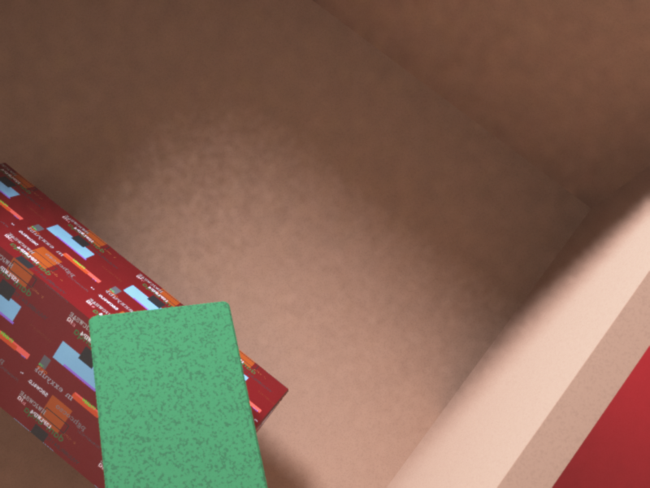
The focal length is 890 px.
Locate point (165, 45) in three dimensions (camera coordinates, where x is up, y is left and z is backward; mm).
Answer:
(119, 96, -538)

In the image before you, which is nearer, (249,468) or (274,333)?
(249,468)

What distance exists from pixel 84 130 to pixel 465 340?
25.3 centimetres

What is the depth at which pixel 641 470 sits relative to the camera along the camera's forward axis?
1318 millimetres

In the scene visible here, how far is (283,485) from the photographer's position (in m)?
0.487

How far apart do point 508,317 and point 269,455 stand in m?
0.157

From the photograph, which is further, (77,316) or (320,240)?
(320,240)

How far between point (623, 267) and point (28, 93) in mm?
358

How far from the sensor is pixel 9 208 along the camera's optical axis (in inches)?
17.49

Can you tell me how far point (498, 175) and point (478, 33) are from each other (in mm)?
106

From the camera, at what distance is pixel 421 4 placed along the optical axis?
18.38 inches

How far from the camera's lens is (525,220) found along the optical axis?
527 millimetres

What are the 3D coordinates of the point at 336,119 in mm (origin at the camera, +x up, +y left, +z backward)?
(75, -7, -534)

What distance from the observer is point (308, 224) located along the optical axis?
519 millimetres

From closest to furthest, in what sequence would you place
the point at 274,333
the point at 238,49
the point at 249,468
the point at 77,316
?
the point at 249,468, the point at 77,316, the point at 274,333, the point at 238,49

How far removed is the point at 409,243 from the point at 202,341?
6.94 inches

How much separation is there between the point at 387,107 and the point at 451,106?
3.9cm

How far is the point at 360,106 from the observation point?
53.6 cm

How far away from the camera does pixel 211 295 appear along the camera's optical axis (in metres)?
0.507

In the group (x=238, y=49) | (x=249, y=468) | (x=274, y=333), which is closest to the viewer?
(x=249, y=468)

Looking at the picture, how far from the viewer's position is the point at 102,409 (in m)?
0.356

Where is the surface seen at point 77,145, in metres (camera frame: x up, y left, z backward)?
(0.058, 0.145, -0.521)
